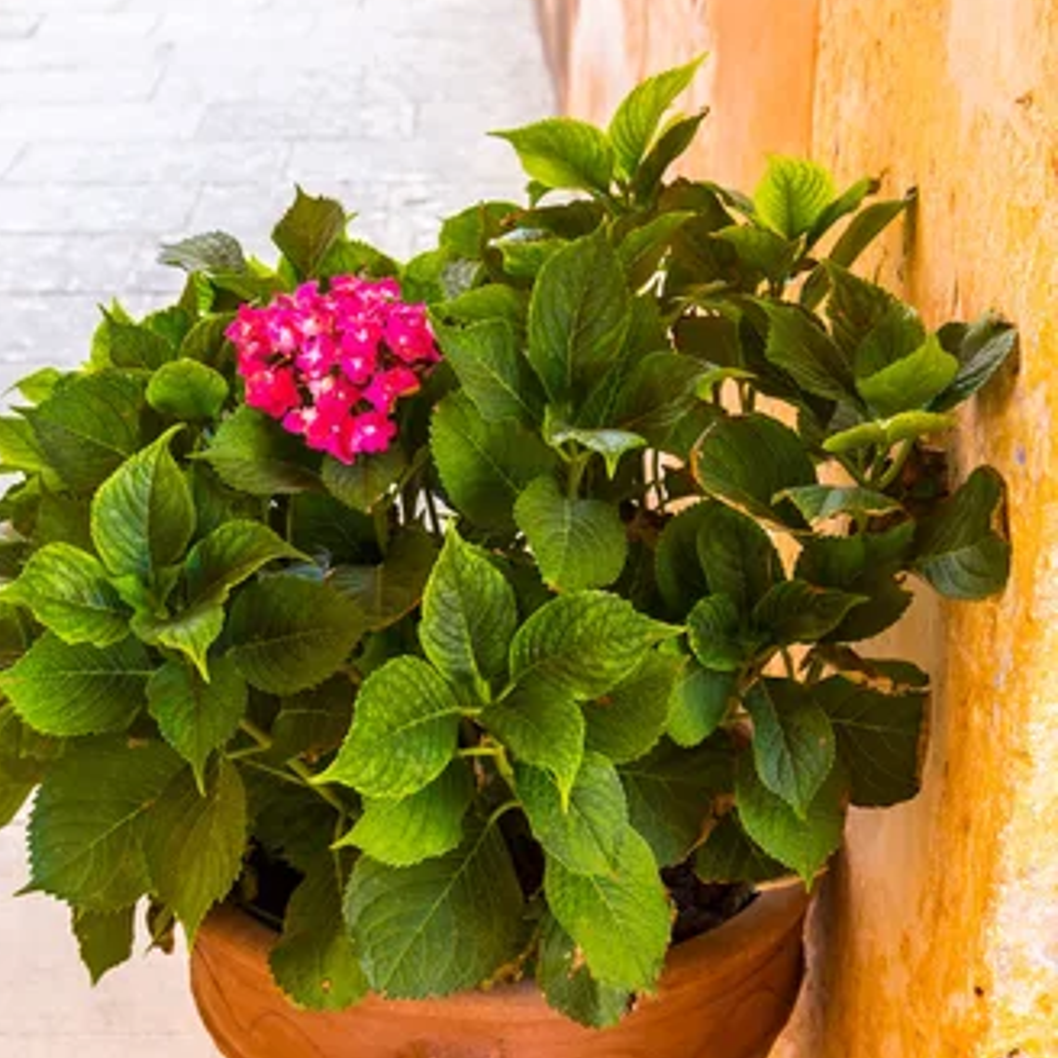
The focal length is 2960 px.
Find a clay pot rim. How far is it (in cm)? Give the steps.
Location: (530, 998)
Edge pixels: (195, 953), (795, 927)
Span in pixels = √((795 − 195)² + (953 − 927)²) = 601 px
Actual span ≈ 39.3 cm
Distance = focal length × actual span ÷ span in pixels = 2960 × 39.3 ÷ 601 = 193.6 cm
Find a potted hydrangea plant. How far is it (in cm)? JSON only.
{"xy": [479, 675], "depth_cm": 171.4}
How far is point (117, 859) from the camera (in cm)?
181.5
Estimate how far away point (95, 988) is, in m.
2.632
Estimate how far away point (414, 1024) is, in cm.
190.1
